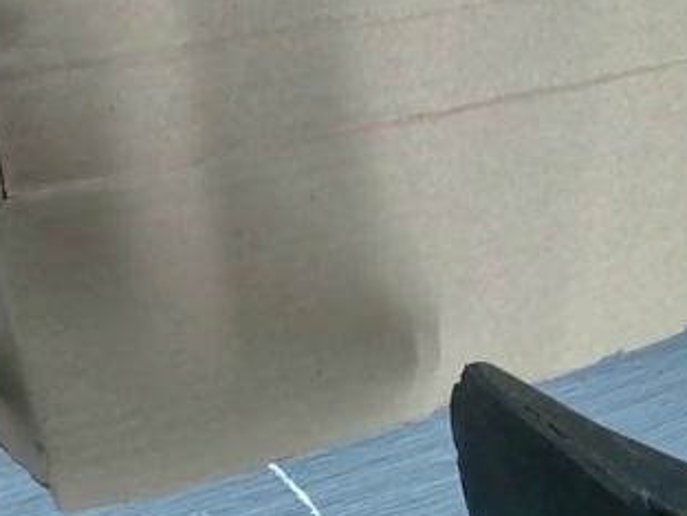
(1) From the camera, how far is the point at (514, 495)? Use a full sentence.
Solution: The scene depth at the point at (514, 495) is 4.8 inches.
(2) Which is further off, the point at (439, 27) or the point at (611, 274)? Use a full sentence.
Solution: Of the point at (439, 27) and the point at (611, 274), the one sitting further away is the point at (611, 274).
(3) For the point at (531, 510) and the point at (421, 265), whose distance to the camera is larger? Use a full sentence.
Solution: Of the point at (531, 510) and the point at (421, 265), the one farther from the camera is the point at (421, 265).
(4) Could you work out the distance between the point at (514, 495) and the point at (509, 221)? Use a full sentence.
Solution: distance from the point at (514, 495) to the point at (509, 221) is roughly 2.2 inches
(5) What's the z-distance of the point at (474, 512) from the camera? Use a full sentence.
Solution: In camera coordinates, the point at (474, 512) has a depth of 5.5 inches.
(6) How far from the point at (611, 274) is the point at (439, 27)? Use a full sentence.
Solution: The point at (611, 274) lies at a distance from the point at (439, 27) of about 2.5 inches.
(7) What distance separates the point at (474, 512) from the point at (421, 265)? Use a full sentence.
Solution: The distance of the point at (474, 512) from the point at (421, 265) is about 1.6 inches.
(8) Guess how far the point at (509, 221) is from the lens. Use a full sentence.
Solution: The photo places the point at (509, 221) at a depth of 6.3 inches.
